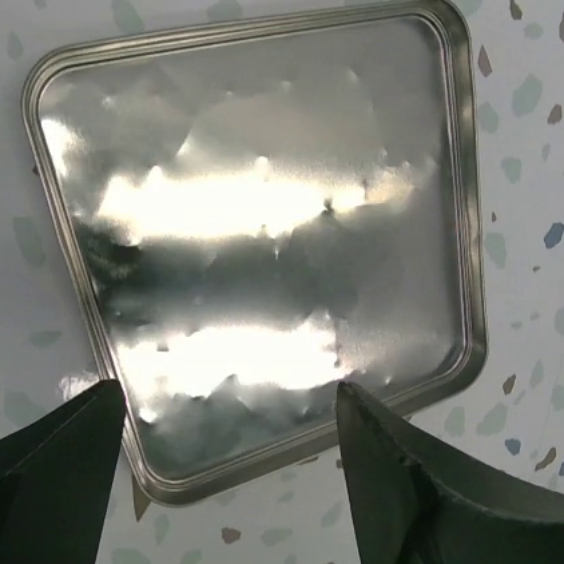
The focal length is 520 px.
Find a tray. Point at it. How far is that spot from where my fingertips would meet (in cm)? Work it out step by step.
Where the fingertips would meet: at (228, 390), depth: about 14.8 cm
Tray: at (262, 182), depth: about 21.4 cm
Ahead = object depth - fingertip depth = 21.4 - 14.8 = 6.6 cm
Right of the fingertips: about 1.0 cm
Down from the fingertips: about -7.4 cm
Distance = sqrt(ahead^2 + right^2 + down^2) = sqrt(6.6^2 + 1.0^2 + (-7.4)^2) = 10.0 cm
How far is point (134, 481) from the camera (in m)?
0.23
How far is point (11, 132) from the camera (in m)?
0.18
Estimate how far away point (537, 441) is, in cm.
31.8
